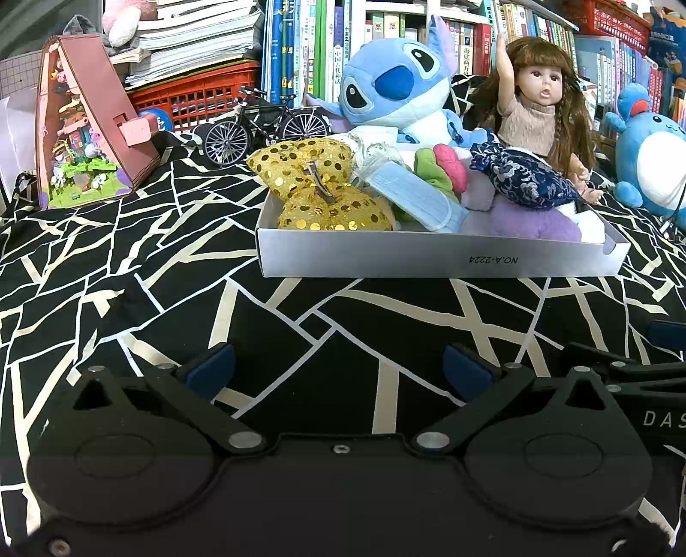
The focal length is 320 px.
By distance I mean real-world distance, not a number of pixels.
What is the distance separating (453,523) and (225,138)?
45.2 cm

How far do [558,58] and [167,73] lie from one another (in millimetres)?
550

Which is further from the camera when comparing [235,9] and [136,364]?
[235,9]

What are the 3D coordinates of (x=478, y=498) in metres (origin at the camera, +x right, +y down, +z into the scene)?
(0.024, 0.040, 0.041)

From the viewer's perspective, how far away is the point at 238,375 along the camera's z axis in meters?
0.144

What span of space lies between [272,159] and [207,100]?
0.283 metres

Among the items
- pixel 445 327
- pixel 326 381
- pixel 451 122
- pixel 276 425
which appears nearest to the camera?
pixel 276 425

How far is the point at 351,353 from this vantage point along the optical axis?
158 mm

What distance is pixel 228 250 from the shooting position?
0.228 metres

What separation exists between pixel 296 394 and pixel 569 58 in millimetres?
516

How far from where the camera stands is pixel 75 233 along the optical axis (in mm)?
255

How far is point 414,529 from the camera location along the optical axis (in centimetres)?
3.7

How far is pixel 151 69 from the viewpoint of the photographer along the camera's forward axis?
1.149 ft

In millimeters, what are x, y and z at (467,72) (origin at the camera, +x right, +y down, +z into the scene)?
(210, -330, 428)

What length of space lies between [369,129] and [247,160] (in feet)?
0.495

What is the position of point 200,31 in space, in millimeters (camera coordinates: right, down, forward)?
(-199, -339, 326)

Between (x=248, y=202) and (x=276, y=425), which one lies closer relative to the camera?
(x=276, y=425)

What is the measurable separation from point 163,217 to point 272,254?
15.7 cm

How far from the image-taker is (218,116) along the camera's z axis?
414 millimetres

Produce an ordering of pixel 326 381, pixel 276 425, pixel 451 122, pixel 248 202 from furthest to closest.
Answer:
1. pixel 451 122
2. pixel 248 202
3. pixel 326 381
4. pixel 276 425

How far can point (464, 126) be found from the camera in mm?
448

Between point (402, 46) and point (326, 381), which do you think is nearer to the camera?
point (326, 381)

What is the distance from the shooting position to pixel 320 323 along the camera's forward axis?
17.3 centimetres
